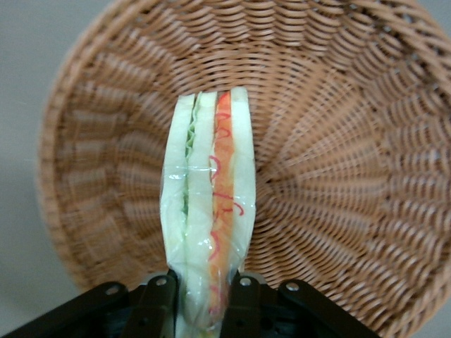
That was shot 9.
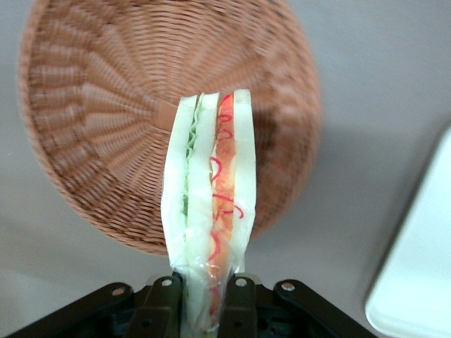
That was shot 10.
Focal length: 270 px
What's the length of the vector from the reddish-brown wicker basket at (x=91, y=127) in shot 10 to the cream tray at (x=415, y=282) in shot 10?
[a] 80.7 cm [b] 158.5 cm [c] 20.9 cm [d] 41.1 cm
d
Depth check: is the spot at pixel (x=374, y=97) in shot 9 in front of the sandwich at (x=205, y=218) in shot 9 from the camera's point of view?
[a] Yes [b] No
b
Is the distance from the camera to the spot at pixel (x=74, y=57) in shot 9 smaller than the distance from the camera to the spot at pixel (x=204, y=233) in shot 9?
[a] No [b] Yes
a
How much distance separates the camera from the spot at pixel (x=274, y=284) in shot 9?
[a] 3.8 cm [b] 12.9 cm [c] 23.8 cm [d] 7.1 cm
c
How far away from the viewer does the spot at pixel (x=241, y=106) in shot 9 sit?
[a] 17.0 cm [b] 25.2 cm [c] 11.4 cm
a
